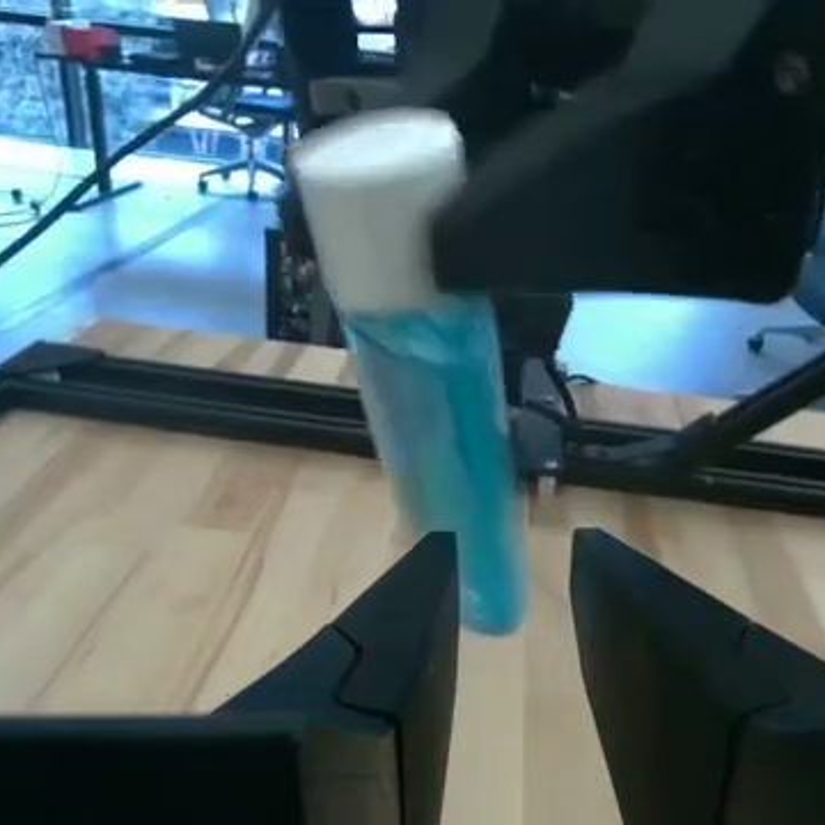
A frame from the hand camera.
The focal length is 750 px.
<question>which way to nudge the arm for the small blue tube, left or right</question>
<answer>Left.</answer>
<question>gripper cam: up or down to line up with the small blue tube?</question>
<answer>Up.</answer>
